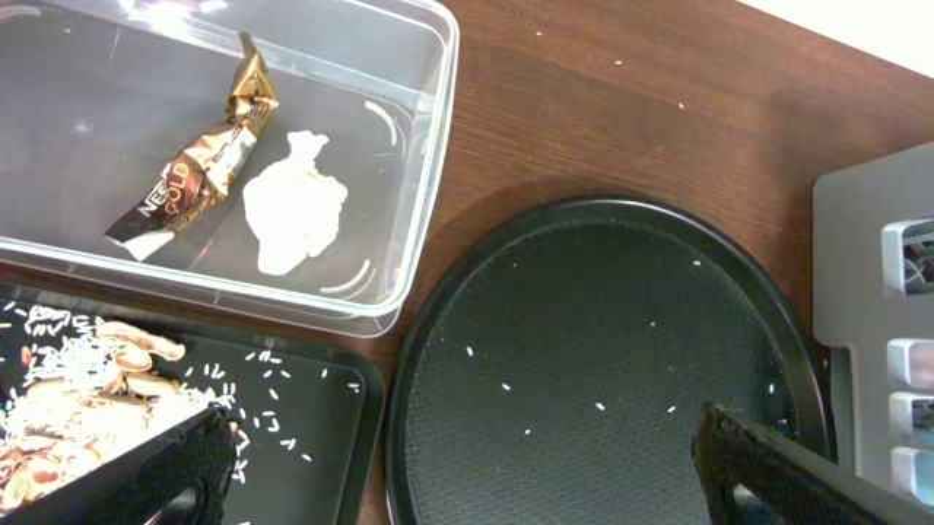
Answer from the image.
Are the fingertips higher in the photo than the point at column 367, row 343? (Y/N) N
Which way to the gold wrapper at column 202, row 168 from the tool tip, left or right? left
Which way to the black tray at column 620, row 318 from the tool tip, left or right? right
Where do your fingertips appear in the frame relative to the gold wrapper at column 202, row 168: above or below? below
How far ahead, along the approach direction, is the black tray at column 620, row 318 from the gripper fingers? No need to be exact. 10 in
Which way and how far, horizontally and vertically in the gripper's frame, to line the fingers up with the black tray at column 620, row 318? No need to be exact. 5 in to the right, 5 in down
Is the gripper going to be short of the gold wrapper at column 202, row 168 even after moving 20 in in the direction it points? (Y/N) N
